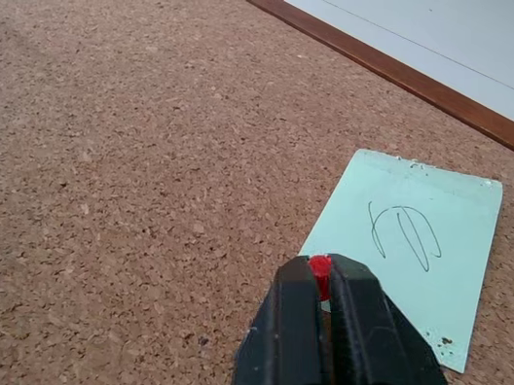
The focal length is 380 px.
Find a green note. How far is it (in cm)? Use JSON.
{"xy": [417, 221], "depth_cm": 12.4}
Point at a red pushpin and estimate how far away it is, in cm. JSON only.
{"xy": [319, 262], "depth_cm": 9.7}
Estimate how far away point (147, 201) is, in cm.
12.1
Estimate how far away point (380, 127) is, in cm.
16.0
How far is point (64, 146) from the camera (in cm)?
13.5
